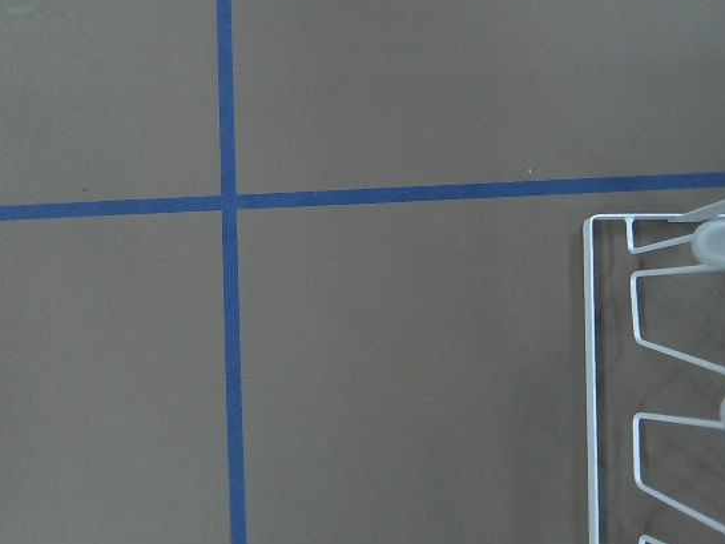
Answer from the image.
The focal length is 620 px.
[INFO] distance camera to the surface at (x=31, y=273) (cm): 43.1
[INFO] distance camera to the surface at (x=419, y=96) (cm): 41.1
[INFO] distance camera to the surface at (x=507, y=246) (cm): 40.0
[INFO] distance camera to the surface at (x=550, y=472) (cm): 38.9
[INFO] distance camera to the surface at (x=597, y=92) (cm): 40.0
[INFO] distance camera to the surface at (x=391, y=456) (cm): 40.0
